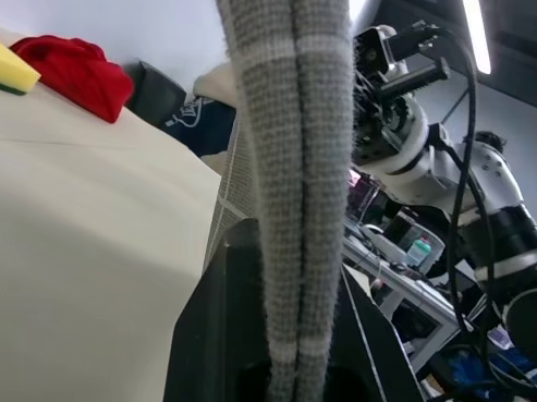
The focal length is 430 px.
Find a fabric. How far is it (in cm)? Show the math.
Position in the image: (73, 65)
Edge pixels: (26, 38), (128, 99)
Apparent span = √((128 - 26)² + (99 - 38)²) = 119 px
Real span ≈ 15.6 cm
Depth = focal length × real span / apparent span = 430 × 15.6 / 119 = 56.4 cm
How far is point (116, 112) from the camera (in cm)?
59.5
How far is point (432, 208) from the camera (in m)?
0.36
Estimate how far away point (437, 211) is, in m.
0.36
